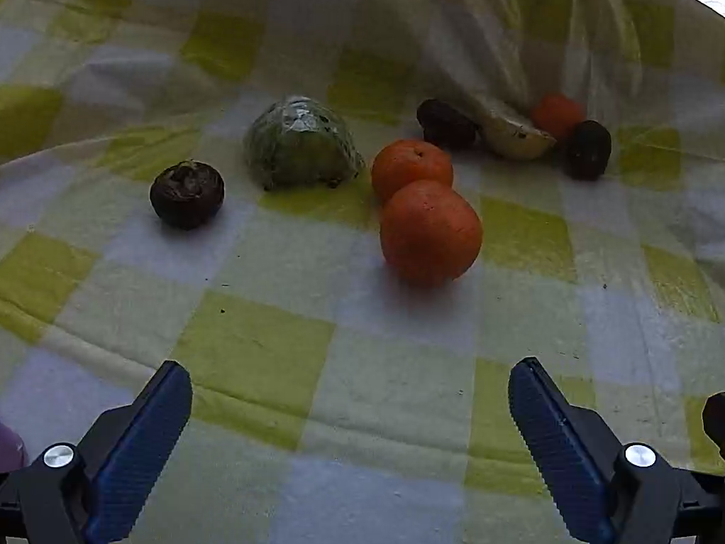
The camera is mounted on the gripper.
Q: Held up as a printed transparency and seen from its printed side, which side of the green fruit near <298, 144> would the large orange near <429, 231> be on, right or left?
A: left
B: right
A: B
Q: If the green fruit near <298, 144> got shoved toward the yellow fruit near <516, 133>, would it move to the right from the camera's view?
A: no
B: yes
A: B
